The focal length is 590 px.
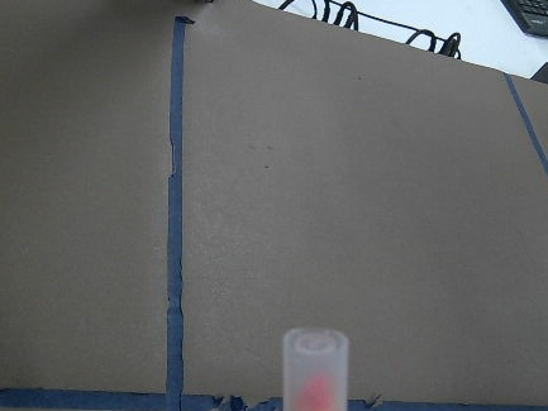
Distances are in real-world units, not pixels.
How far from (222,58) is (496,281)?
11.99 inches

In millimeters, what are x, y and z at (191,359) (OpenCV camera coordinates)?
(-49, 92, 358)

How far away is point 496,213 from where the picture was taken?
0.546 metres

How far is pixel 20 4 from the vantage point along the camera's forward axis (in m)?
0.466

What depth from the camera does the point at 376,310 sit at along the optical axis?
431mm

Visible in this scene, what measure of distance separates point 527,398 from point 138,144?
34.1 cm

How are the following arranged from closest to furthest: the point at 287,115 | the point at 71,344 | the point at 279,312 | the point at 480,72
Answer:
the point at 71,344 < the point at 279,312 < the point at 287,115 < the point at 480,72

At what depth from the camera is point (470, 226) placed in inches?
20.53

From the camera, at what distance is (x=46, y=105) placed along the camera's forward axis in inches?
16.56

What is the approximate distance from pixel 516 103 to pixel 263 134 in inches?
13.72

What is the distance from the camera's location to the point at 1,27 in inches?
17.57

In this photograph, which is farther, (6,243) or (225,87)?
(225,87)

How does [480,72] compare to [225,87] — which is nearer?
[225,87]

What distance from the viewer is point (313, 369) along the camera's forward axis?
14.3 cm

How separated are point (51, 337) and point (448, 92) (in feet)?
1.556

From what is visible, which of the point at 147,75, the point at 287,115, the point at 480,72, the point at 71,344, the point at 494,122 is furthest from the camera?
the point at 480,72

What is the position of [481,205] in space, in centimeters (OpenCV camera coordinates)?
(19.2, 0.0, 54.5)

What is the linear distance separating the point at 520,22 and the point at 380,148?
0.649m

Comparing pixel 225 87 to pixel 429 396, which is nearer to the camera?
pixel 429 396

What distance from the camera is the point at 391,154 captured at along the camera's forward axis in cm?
53.6

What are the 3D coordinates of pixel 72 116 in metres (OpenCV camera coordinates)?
(-0.146, -0.064, 0.425)

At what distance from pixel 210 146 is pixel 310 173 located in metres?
0.086

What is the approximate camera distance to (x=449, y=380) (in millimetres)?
421
